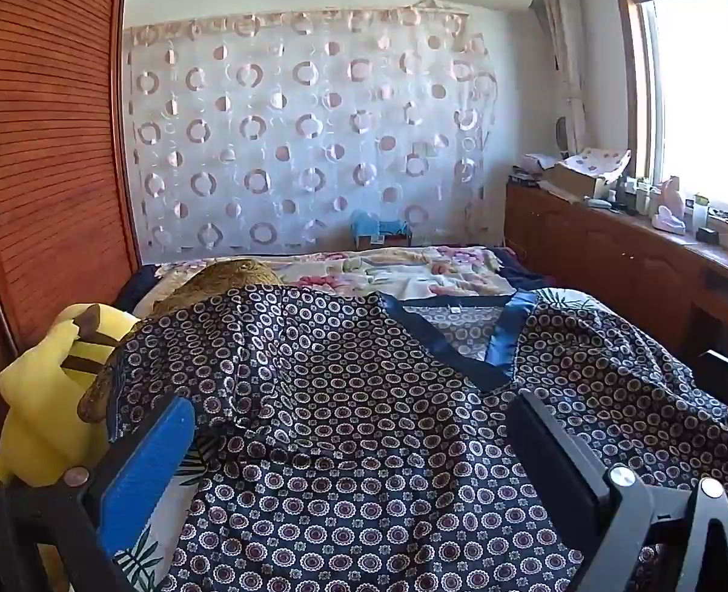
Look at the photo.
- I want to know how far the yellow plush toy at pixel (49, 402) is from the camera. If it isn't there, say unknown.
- 36 centimeters
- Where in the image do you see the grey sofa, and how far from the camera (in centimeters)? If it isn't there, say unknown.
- unknown
